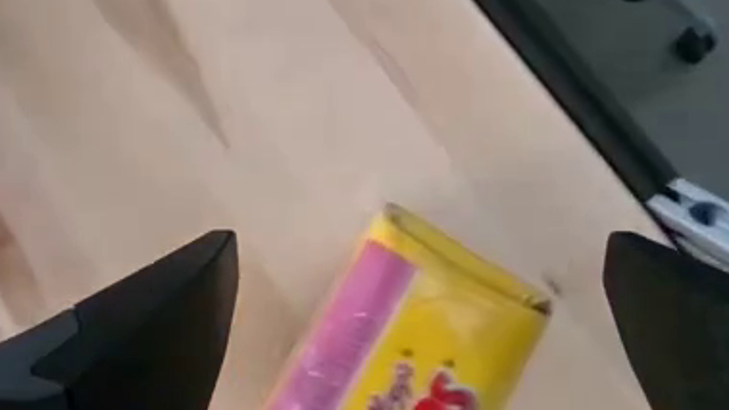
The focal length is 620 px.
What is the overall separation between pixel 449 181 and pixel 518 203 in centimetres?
3.0

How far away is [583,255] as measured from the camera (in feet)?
0.849

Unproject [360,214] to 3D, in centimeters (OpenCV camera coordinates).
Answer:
(-0.1, 0.4, 25.8)

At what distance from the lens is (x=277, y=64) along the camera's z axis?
265 mm

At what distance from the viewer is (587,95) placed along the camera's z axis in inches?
10.53

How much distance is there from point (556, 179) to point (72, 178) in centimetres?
20.1

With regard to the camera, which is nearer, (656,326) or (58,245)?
(656,326)

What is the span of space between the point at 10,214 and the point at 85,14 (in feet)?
0.295

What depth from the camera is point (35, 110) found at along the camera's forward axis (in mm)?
259

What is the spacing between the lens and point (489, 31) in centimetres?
27.1

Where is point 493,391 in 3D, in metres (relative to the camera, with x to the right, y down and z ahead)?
(0.027, 0.039, 0.133)

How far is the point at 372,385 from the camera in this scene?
12.9 centimetres

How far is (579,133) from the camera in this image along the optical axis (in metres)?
0.266

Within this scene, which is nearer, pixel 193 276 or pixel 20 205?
pixel 193 276

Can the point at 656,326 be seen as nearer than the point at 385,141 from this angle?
Yes

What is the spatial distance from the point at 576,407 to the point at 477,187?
0.310 feet

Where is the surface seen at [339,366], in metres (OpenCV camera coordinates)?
(-0.005, 0.033, 0.130)

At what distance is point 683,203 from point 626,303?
0.594ft

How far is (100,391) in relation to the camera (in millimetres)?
64

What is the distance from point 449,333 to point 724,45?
1.213m

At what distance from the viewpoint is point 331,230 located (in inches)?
10.09
